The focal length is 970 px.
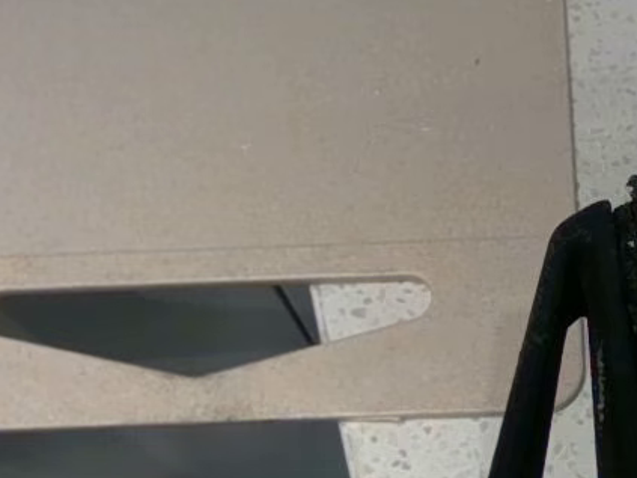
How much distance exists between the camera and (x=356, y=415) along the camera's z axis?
30.3cm

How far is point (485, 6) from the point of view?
38.9 cm

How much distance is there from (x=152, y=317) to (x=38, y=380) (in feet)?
0.156

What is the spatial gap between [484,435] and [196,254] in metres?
0.129

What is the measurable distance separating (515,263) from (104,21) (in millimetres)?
199

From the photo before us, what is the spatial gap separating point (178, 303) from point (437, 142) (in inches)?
4.37

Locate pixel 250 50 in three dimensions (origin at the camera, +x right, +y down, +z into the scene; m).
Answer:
(-0.025, -0.074, 0.401)

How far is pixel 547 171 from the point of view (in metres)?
0.350

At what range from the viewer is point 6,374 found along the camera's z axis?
341mm

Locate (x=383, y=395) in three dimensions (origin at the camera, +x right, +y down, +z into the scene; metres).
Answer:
(0.021, 0.050, 0.306)

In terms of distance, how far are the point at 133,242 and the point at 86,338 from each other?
0.038 meters

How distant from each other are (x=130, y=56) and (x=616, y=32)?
0.194 m

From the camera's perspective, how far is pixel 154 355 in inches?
14.49

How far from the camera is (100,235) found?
0.376m

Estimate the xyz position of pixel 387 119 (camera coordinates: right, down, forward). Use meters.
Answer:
(0.027, -0.045, 0.374)

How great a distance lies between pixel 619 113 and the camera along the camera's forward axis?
359 millimetres

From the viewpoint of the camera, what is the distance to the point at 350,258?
13.78 inches

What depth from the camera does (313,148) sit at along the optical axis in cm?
37.5
